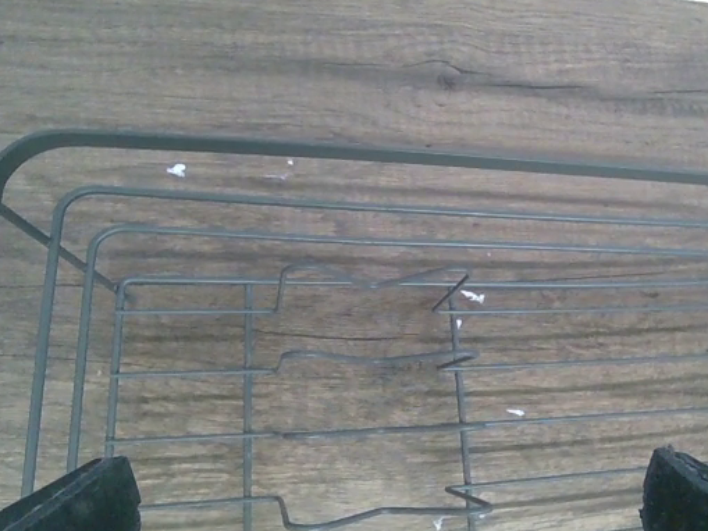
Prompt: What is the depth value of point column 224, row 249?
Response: Approx. 307 mm.

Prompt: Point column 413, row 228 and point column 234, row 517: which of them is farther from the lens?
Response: Point column 413, row 228.

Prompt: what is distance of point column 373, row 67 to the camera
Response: Approx. 354 mm.

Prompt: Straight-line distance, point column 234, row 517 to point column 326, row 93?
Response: Approx. 247 mm.

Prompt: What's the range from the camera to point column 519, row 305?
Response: Approx. 322 mm.

